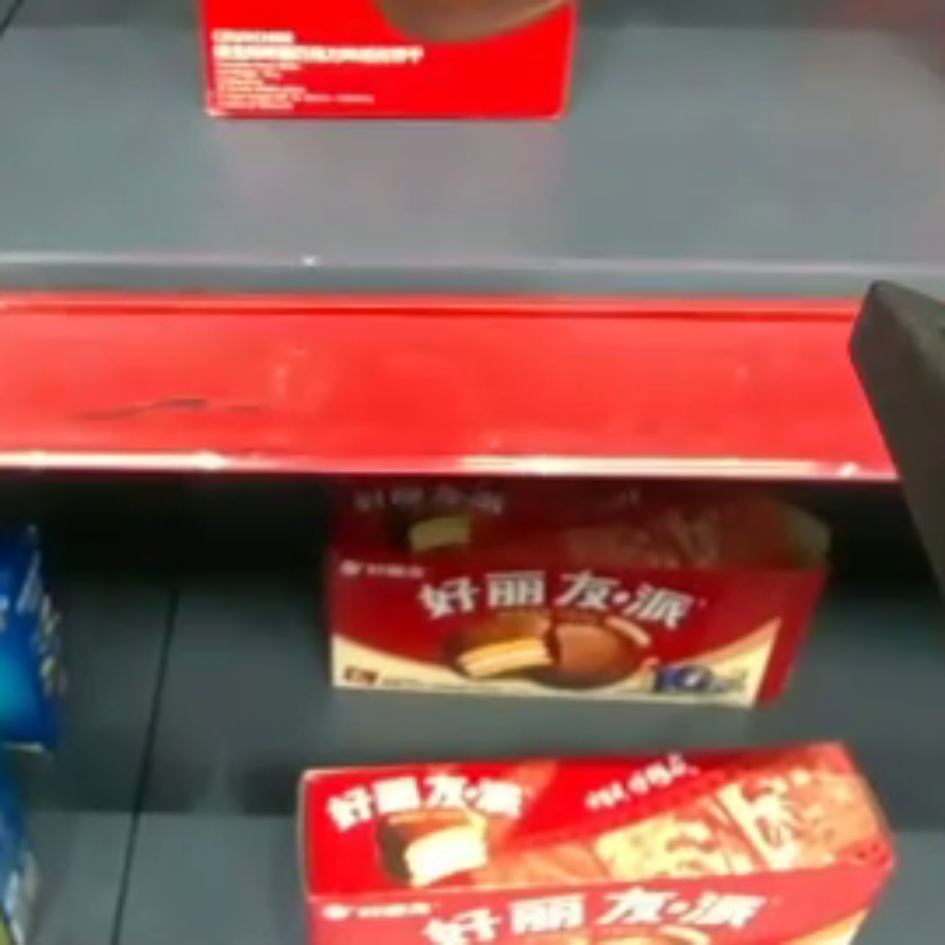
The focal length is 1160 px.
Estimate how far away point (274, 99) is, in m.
0.310
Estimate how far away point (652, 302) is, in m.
0.251
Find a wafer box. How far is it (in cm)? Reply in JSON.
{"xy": [677, 855], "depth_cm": 46.0}
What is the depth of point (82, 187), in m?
0.284
